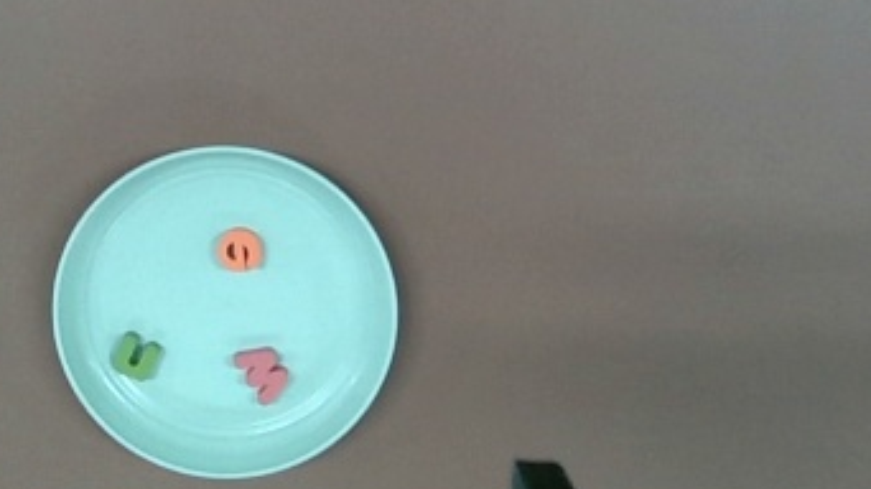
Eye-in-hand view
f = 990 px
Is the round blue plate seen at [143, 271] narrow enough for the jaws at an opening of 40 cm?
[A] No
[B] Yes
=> B
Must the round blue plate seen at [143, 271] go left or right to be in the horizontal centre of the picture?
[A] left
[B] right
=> B
